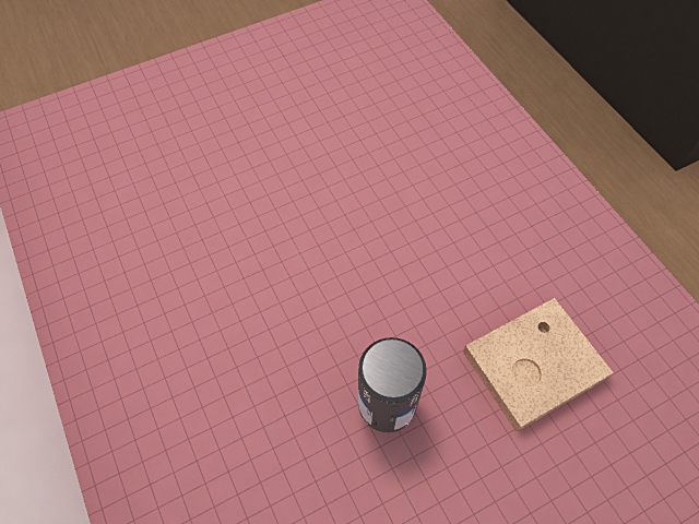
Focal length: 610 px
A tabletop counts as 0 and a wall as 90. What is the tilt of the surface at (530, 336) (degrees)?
0°
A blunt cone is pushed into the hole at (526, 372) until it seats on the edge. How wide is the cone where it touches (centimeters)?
3.3 centimetres
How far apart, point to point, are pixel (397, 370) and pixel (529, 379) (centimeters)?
19.1 centimetres
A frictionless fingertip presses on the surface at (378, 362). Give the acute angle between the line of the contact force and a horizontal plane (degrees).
90°
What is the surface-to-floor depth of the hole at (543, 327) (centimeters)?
1.5 centimetres
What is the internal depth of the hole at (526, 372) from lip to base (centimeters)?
0.6 centimetres
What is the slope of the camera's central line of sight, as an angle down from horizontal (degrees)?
61°
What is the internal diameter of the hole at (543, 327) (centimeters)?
1.4 centimetres
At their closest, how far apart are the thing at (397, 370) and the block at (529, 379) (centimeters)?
7.7 centimetres
